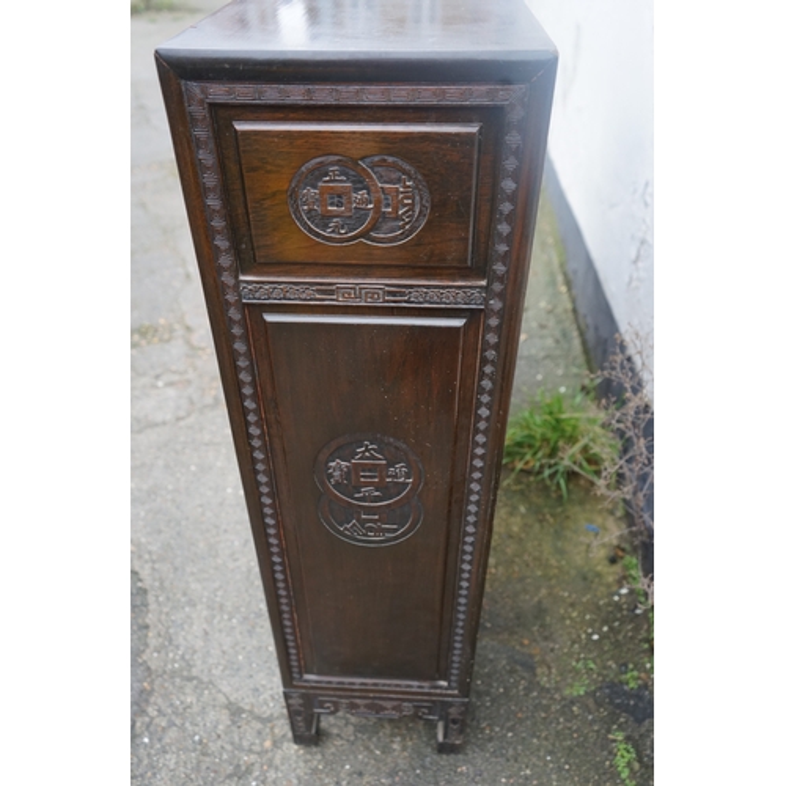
Query: how far is the lower carved door panel @ (x=370, y=481) from the cabinet foot @ (x=302, y=719) in real life
Answer in metres. Roughly is fine.
Result: approx. 0.5 metres
Query: I'd like the real length of the cabinet foot @ (x=302, y=719), please. Answer in metres. Roughly is fine.
Result: approx. 0.1 metres
Query: Before I go further, how long is the upper carved door panel @ (x=360, y=194)? Answer in metres. Roughly is fine.
Result: approx. 0.3 metres
Query: Which of the lower carved door panel @ (x=370, y=481) and the upper carved door panel @ (x=360, y=194) is at the front, depth-wise?
Result: the upper carved door panel
Query: Is the breadth of the lower carved door panel @ (x=370, y=481) smaller than 0.1 metres? Write 1 for yes and 0 for no.
Result: 0
Query: Does the cabinet foot @ (x=302, y=719) stretch wider than 0.062 metres? Write 1 for yes and 0 for no.
Result: 0
